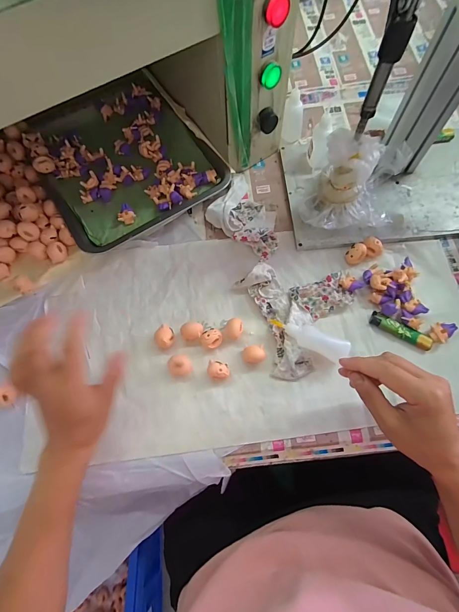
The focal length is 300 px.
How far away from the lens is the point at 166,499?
1.384 ft

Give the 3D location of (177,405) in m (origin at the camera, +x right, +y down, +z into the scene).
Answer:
(-0.067, 0.129, 0.393)

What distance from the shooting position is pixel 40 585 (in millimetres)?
290

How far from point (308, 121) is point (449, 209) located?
0.937 feet

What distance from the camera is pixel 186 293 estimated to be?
0.447 meters

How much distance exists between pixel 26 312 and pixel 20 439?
173mm

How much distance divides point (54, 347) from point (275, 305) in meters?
0.274

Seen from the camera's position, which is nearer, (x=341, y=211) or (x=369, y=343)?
(x=369, y=343)

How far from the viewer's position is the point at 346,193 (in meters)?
0.434

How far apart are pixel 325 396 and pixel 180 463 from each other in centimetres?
20.1

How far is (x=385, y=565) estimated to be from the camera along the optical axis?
0.328 metres

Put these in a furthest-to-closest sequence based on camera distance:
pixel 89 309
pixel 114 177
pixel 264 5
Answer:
pixel 114 177 → pixel 89 309 → pixel 264 5

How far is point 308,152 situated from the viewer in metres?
0.499

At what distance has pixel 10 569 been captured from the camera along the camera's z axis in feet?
0.962

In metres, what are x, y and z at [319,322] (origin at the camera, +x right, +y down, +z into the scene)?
(0.126, 0.023, 0.424)

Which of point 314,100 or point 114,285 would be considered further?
point 314,100

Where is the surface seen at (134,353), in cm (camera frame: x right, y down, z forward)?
(-13.2, 6.6, 42.0)

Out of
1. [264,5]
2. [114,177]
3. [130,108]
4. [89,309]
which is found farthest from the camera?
[130,108]

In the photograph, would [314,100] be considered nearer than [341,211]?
No

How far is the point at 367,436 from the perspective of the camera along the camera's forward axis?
0.371m

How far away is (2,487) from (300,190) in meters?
0.569

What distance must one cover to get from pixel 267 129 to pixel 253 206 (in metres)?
0.111

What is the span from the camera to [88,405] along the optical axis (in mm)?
329
